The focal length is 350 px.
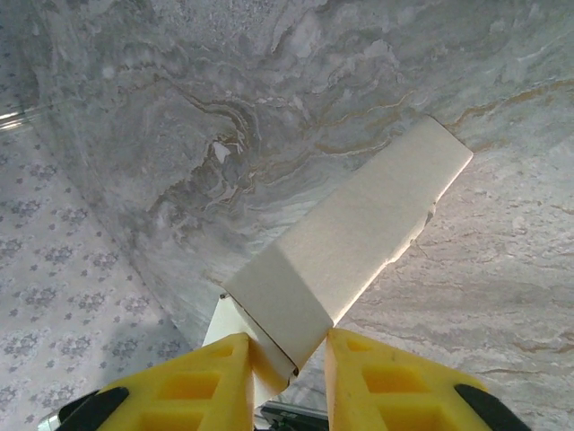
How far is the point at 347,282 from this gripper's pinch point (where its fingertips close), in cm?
2.3

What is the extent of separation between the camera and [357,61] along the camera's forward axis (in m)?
0.173

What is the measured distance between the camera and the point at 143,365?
2.323 feet

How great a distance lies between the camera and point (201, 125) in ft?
0.967

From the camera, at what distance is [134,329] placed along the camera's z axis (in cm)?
72.3

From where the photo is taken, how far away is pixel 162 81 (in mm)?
302

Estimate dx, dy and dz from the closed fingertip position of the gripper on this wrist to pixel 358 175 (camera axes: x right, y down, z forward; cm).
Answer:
(2.3, -4.9, 2.5)

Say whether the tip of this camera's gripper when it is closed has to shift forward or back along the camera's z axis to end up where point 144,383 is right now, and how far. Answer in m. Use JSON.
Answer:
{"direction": "back", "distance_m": 0.027}

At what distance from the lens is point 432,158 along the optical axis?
0.134 metres

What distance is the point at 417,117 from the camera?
0.547 ft

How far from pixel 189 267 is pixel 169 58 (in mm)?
289

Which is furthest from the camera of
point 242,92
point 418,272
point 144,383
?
point 242,92

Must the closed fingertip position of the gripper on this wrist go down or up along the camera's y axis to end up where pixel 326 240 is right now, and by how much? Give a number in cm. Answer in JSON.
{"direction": "up", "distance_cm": 2.8}

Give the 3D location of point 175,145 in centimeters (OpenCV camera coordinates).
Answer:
(-11.1, -6.9, 34.2)

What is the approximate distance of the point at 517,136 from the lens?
142 mm

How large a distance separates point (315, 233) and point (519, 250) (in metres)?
0.119

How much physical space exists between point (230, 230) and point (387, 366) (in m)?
0.291

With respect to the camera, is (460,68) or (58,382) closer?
(460,68)

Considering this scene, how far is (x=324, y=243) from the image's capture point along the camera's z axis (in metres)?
0.102

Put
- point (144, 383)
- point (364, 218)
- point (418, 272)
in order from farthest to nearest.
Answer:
point (418, 272) → point (364, 218) → point (144, 383)

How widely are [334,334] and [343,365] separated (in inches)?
0.60

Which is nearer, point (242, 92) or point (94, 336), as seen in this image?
point (242, 92)

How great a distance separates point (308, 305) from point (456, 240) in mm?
125

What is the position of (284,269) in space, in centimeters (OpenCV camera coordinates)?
(-0.1, 1.5, 9.5)

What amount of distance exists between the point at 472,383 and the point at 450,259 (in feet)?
0.462

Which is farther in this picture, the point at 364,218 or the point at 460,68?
the point at 460,68

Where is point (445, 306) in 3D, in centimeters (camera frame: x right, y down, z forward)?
(9.5, 5.5, 21.1)
